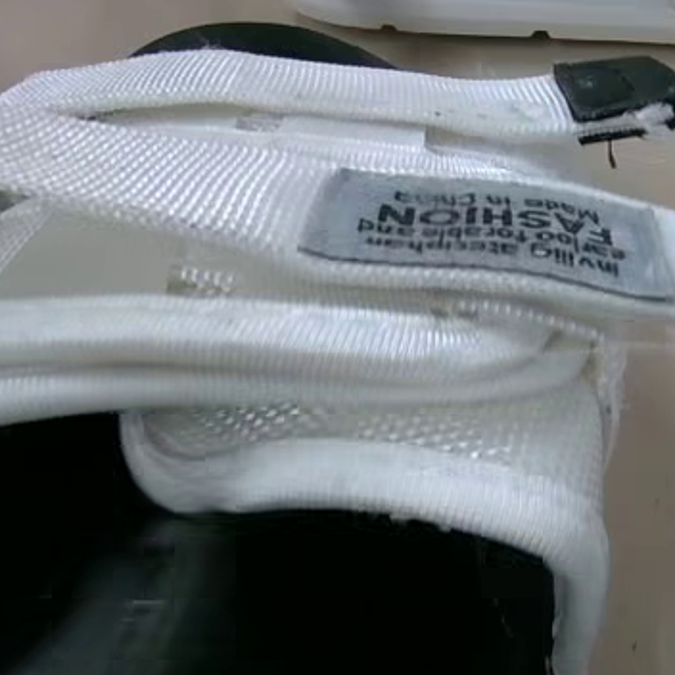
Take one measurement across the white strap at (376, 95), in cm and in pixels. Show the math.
Actual span ≈ 9.9 cm
Edge pixels: (35, 75), (674, 114)
Span in pixels = √((674 - 35)² + (114 - 75)²) = 640 px
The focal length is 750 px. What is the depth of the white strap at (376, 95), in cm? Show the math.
Depth = focal length × actual span / span in pixels = 750 × 9.9 / 640 = 11.6 cm
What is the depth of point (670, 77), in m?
0.120
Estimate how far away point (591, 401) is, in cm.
7.8
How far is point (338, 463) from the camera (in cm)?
7.2
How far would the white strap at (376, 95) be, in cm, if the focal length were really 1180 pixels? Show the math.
Depth = focal length × actual span / span in pixels = 1180 × 9.9 / 640 = 18.3 cm
